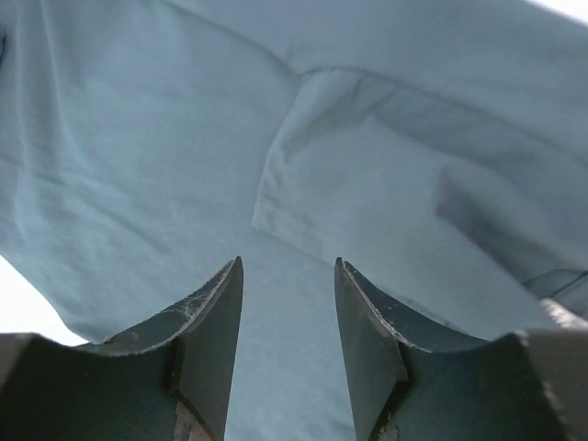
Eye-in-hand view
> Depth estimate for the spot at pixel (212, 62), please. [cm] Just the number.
25.8
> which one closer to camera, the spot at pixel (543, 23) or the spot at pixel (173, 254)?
spot at pixel (543, 23)
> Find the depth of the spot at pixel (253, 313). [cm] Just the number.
26.4
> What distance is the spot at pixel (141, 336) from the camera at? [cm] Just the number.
7.4
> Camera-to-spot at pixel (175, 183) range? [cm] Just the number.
27.3
